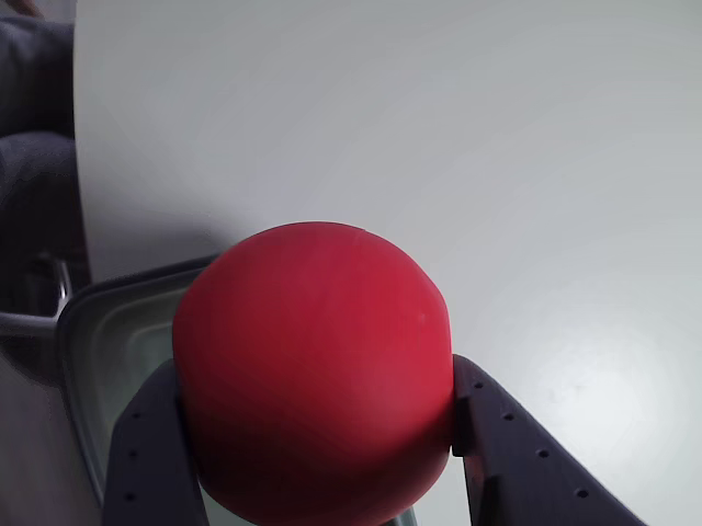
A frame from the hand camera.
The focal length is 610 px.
In terms of distance from the camera, does the point at (675, 406) exceed the point at (510, 426)? Answer in JSON. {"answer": true}
Which sits in front relative to the camera, the point at (26, 162) or the point at (653, 433)? Answer in JSON. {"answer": "point at (653, 433)"}
Tell me the distance from the viewpoint to the point at (299, 89). (Unit: inches) Answer in JSON. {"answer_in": 10.8}
Give me the depth of the point at (329, 482). (Unit: inches) Answer in JSON. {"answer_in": 4.1}
